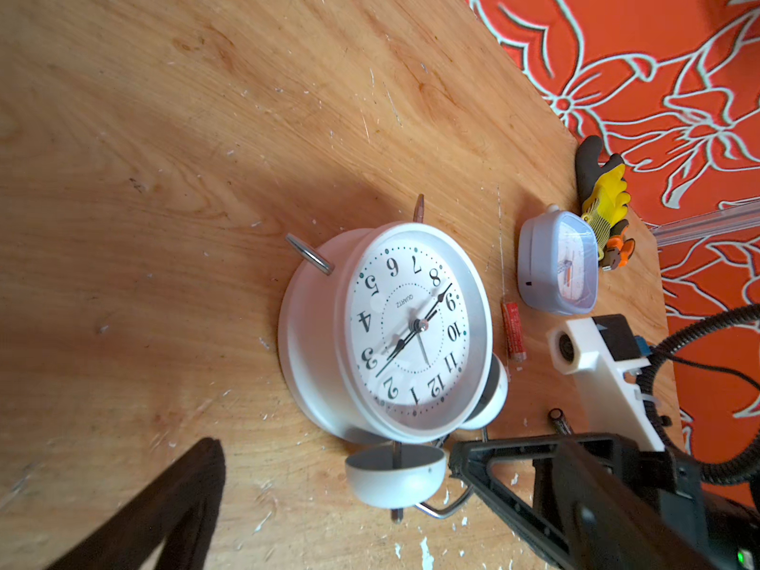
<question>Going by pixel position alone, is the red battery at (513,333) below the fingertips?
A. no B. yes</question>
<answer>A</answer>
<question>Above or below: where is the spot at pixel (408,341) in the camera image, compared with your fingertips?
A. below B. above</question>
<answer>B</answer>
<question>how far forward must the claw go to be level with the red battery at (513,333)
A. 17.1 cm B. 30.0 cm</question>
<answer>A</answer>
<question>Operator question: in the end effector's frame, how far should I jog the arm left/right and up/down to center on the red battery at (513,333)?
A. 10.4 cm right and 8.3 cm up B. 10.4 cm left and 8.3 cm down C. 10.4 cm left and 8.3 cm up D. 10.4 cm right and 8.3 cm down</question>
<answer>D</answer>
